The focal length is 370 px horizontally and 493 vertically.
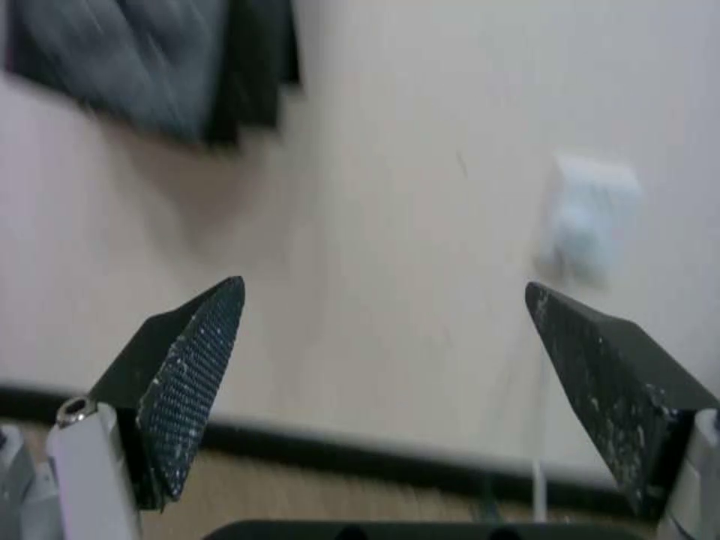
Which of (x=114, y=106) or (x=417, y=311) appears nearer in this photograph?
(x=114, y=106)

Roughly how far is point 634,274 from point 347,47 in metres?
0.373

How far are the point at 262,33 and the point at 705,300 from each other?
0.526m

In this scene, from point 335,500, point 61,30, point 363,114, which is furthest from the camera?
point 335,500

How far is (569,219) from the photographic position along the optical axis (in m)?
0.393

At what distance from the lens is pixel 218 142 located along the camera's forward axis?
0.313m

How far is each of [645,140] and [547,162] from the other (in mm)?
95

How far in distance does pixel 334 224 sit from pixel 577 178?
26.7 centimetres

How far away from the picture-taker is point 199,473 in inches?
20.96

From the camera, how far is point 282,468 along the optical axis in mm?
555

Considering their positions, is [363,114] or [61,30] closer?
[61,30]

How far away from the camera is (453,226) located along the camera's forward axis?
1.356 feet

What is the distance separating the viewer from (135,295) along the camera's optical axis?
488 mm

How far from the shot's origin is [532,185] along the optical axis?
390 millimetres

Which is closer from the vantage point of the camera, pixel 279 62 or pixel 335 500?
pixel 279 62

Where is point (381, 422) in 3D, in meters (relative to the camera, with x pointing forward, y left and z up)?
(0.523, -0.033, -0.163)

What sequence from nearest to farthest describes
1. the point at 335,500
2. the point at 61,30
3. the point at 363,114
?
the point at 61,30
the point at 363,114
the point at 335,500

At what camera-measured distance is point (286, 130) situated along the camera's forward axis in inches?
15.68

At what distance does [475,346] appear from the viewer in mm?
465

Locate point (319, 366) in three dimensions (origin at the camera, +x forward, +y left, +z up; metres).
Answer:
(0.500, 0.054, -0.098)

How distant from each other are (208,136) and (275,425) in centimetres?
35.3

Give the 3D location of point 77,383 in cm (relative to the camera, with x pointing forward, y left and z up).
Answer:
(55.1, 42.7, -12.8)

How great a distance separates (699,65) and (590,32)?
0.347 feet
